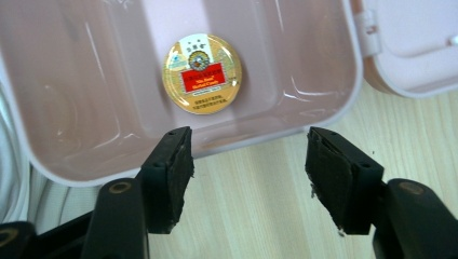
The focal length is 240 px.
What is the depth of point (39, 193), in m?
0.288
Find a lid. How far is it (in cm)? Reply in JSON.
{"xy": [407, 29], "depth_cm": 14.2}
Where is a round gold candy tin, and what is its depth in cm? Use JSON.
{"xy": [202, 67], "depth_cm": 20.4}
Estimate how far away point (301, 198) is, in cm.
24.5
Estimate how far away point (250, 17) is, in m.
0.224
